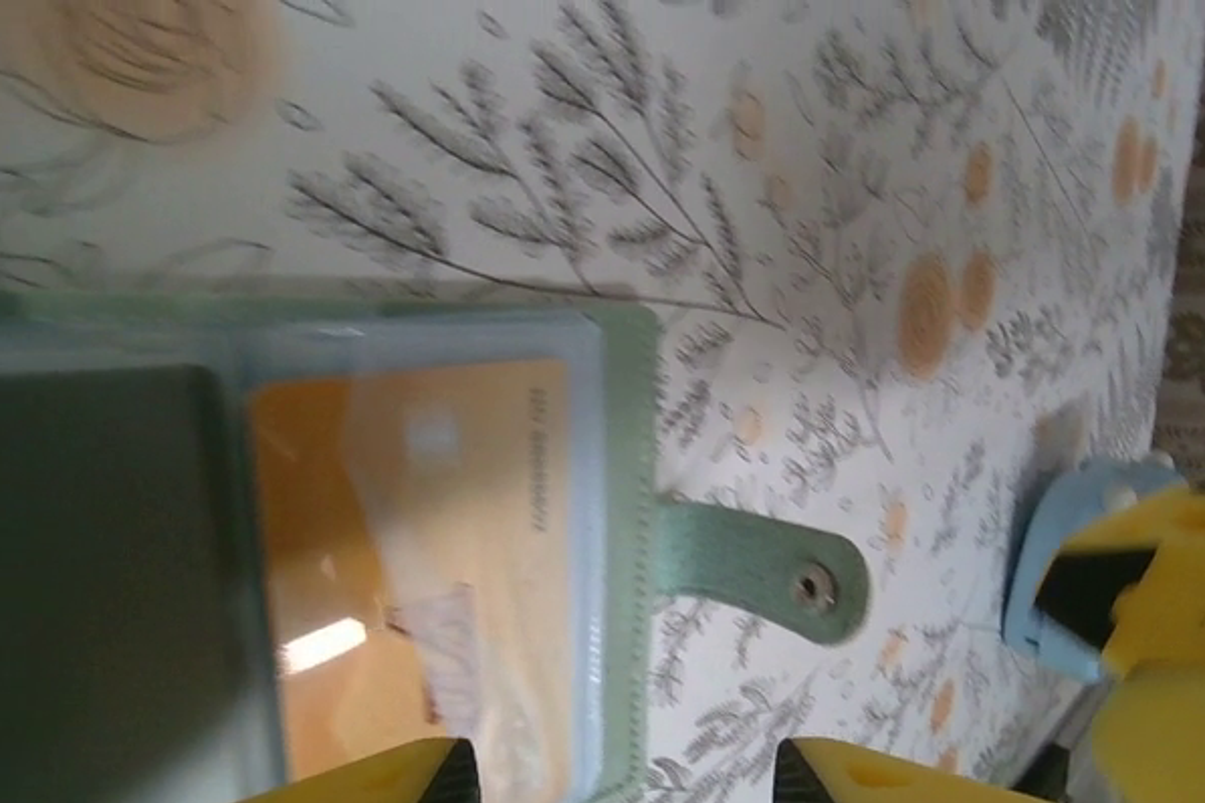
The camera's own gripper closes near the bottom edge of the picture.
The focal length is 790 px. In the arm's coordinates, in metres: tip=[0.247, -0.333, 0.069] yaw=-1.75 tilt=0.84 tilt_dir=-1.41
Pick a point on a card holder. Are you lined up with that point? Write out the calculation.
Card holder: pixel (103, 565)
Where the gripper would land if it went straight down: (423, 666)
Gap right in the picture ≈ -0.040 m
Gap up in the picture ≈ 0.027 m
Picture right, in the arm's axes = (cos(yaw), sin(yaw)) = (cos(-1.75), sin(-1.75)) = (-0.178, -0.984)
Picture up, in the arm's axes = (-sin(yaw), cos(yaw)) = (0.984, -0.178)
Move = gap right × picture right + gap up × picture up = -0.040 × (-0.178, -0.984) + 0.027 × (0.984, -0.178) = (0.034, 0.035) m
Target = tip + move = (0.247, -0.333) + (0.034, 0.035) = (0.281, -0.298) m
Distance to move = √(0.034² + 0.035²) = 0.049 m
Lined up (within 0.02 m)? 0.049 ≥ 0.02, so no
